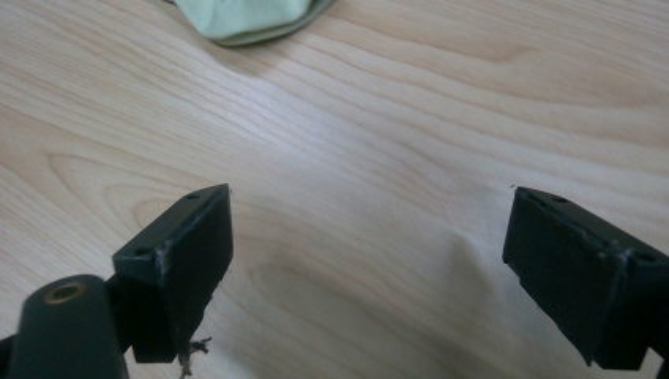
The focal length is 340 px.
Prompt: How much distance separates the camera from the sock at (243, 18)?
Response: approx. 14.0 cm

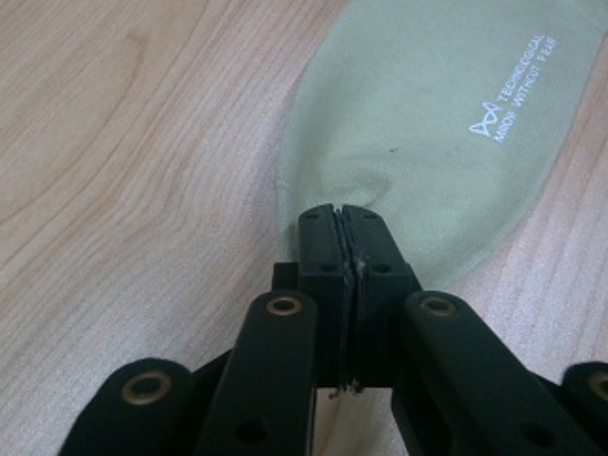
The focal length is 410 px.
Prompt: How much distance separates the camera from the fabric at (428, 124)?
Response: approx. 10.7 cm

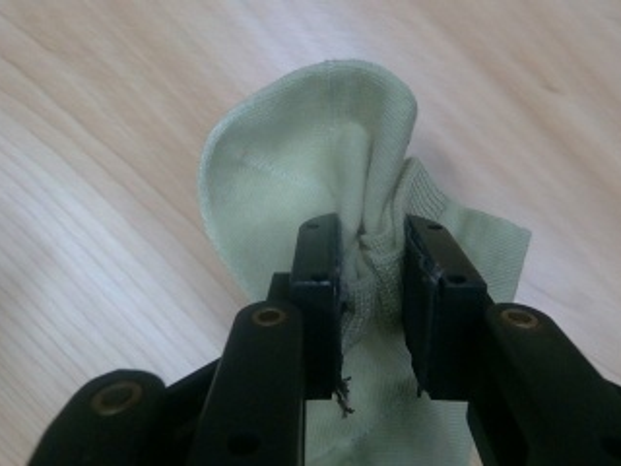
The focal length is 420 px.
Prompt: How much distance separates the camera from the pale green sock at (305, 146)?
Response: approx. 11.8 cm

